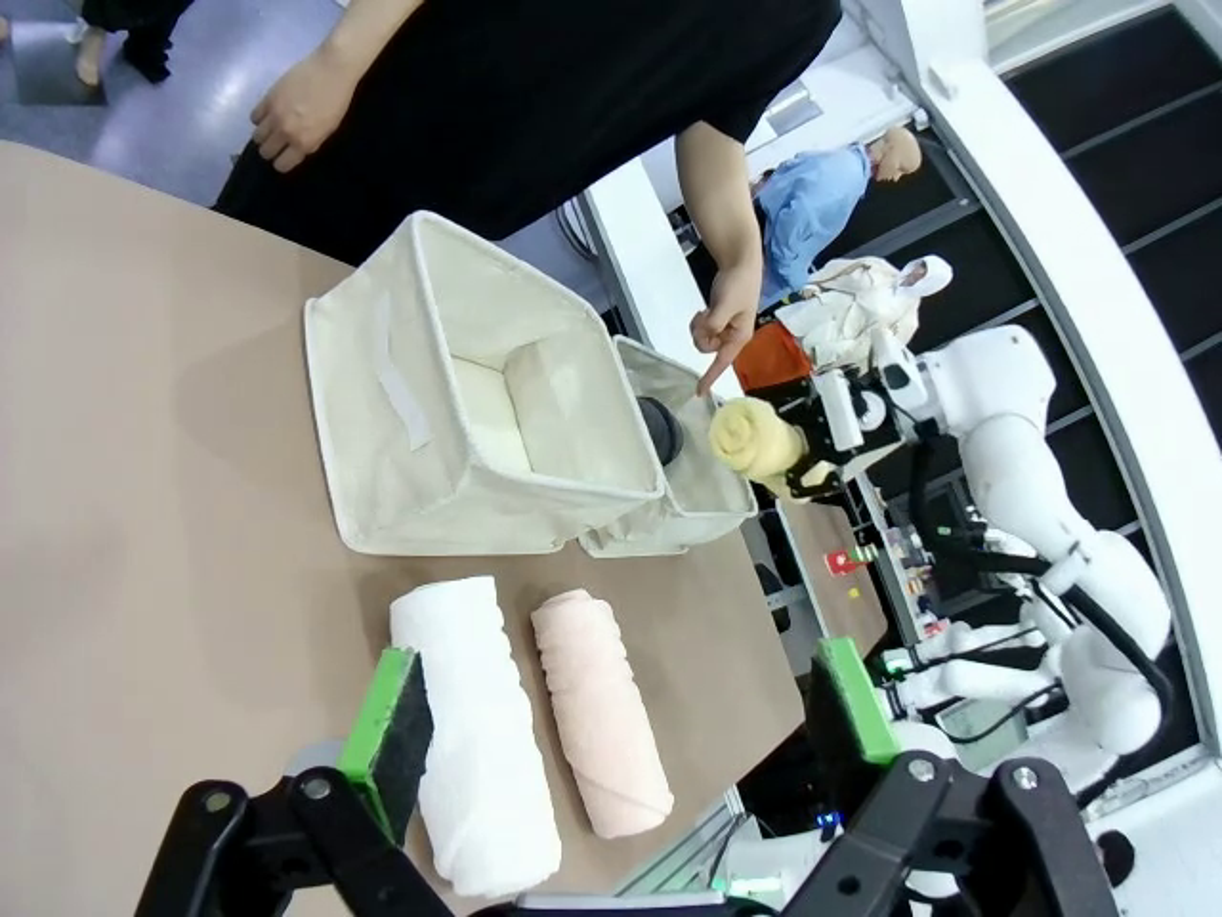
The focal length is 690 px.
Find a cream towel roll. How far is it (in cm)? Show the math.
Pixel: (608, 744)
Opposite edges: (558, 726), (642, 700)
Span in the image = √((642 - 558)² + (726 - 700)²) = 88 px
Physical span ≈ 7.4 cm
Distance = focal length × physical span / span in the image = 690 × 7.4 / 88 = 58.0 cm
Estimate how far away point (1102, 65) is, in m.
2.914
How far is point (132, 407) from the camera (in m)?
0.350
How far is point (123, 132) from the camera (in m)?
1.288
